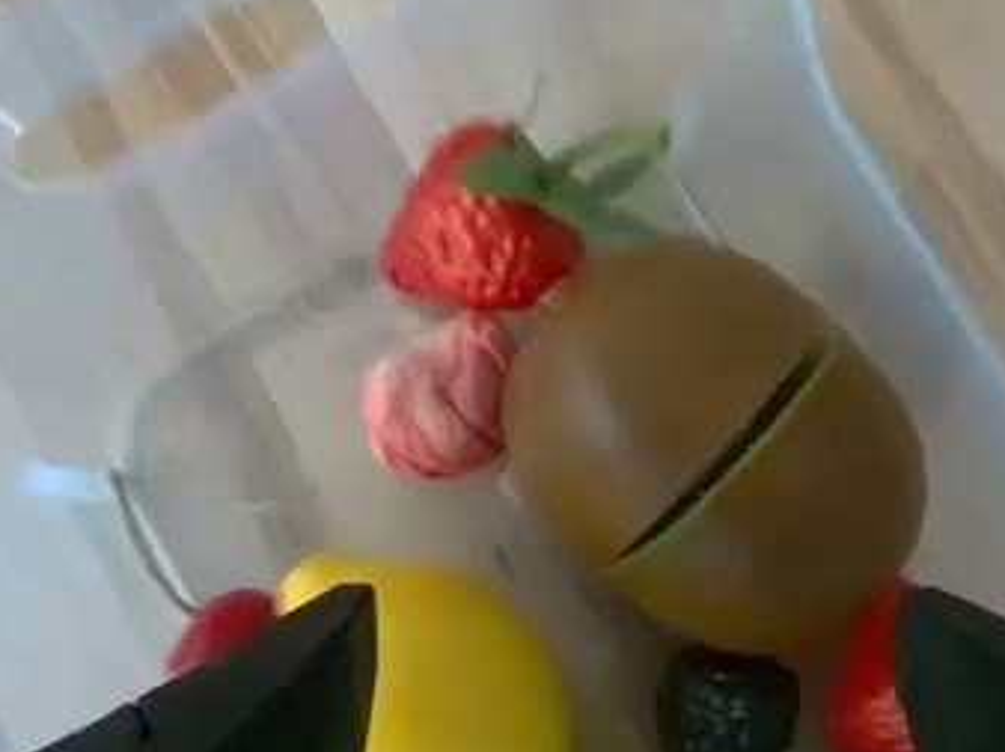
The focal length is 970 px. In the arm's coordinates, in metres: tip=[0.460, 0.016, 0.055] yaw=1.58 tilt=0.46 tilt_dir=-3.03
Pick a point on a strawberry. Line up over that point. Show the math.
Strawberry: at (480, 224)
Spot straight below the gripper: (652, 627)
Error right in the image ≈ -0.025 m
Error up in the image ≈ 0.060 m
Image right, in the arm's axes = (cos(yaw), sin(yaw)) = (cos(1.58), sin(1.58)) = (-0.009, 1.000)
Image up, in the arm's axes = (-sin(yaw), cos(yaw)) = (-1.000, -0.009)
Move = error right * image right + error up * image up = -0.025 * (-0.009, 1.000) + 0.060 * (-1.000, -0.009) = (-0.060, -0.026) m
Goal = tip + move = (0.460, 0.016) + (-0.060, -0.026) = (0.400, -0.010) m
Distance to move = sqrt((-0.060)^2 + (-0.026)^2) = 0.065 m
Lined up already (within 0.02 m)? 0.065 >= 0.02, so no
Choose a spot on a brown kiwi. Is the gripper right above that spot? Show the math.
Brown kiwi: at (718, 444)
Spot straight below the gripper: (652, 627)
Error right in the image ≈ 0.008 m
Error up in the image ≈ 0.024 m
Image right, in the arm's axes = (cos(yaw), sin(yaw)) = (cos(1.58), sin(1.58)) = (-0.009, 1.000)
Image up, in the arm's axes = (-sin(yaw), cos(yaw)) = (-1.000, -0.009)
Move = error right * image right + error up * image up = 0.008 * (-0.009, 1.000) + 0.024 * (-1.000, -0.009) = (-0.024, 0.008) m
Goal = tip + move = (0.460, 0.016) + (-0.024, 0.008) = (0.436, 0.024) m
Distance to move = sqrt((-0.024)^2 + 0.008^2) = 0.025 m
Lined up (within 0.02 m)? 0.025 >= 0.02, so no
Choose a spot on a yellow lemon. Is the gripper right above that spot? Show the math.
Yellow lemon: at (459, 726)
Spot straight below the gripper: (652, 627)
Error right in the image ≈ -0.027 m
Error up in the image ≈ -0.014 m
Image right, in the arm's axes = (cos(yaw), sin(yaw)) = (cos(1.58), sin(1.58)) = (-0.009, 1.000)
Image up, in the arm's axes = (-sin(yaw), cos(yaw)) = (-1.000, -0.009)
Move = error right * image right + error up * image up = -0.027 * (-0.009, 1.000) + (-0.014) * (-1.000, -0.009) = (0.014, -0.027) m
Goal = tip + move = (0.460, 0.016) + (0.014, -0.027) = (0.474, -0.011) m
Distance to move = sqrt(0.014^2 + (-0.027)^2) = 0.030 m
Lined up (within 0.02 m)? 0.030 >= 0.02, so no
